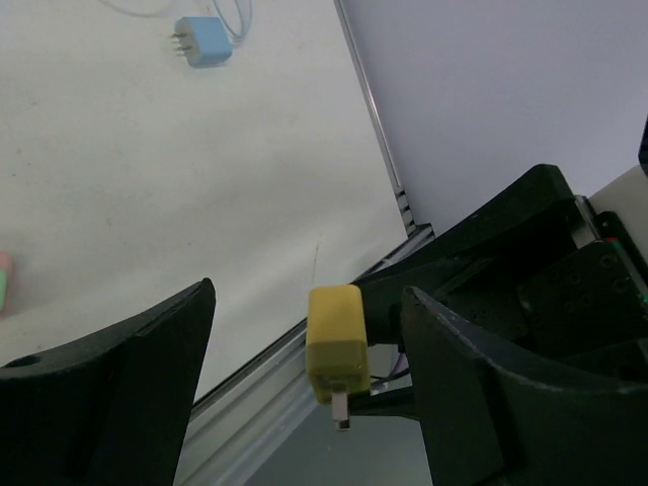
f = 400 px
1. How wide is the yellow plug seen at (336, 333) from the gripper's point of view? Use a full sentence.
Measured across, the yellow plug seen at (336, 333) comes to 2.6 centimeters.
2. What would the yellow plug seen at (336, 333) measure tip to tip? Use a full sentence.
The true length of the yellow plug seen at (336, 333), not its pixel size, is 6.3 centimeters.
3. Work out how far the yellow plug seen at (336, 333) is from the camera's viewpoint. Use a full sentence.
The yellow plug seen at (336, 333) appears at a camera distance of 17.5 centimeters.
